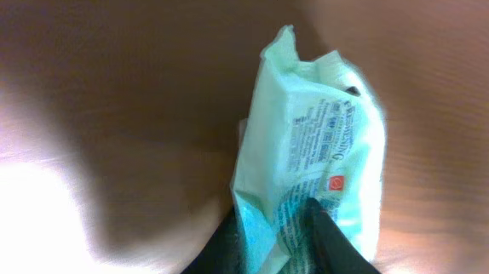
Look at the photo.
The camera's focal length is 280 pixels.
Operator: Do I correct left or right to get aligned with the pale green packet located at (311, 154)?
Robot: right
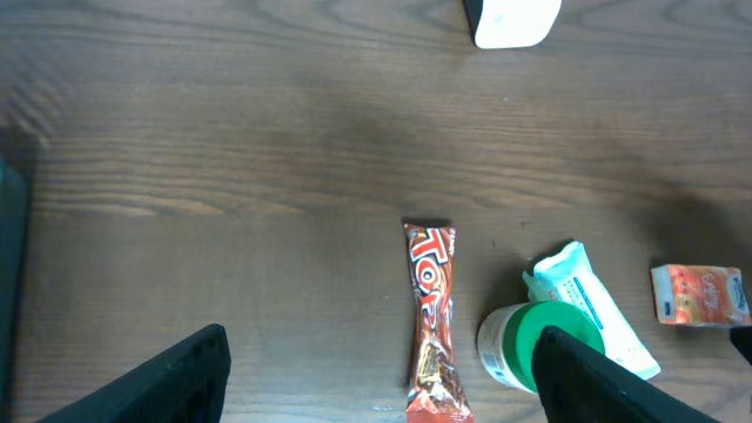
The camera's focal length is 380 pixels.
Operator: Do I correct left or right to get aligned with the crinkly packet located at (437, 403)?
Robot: right
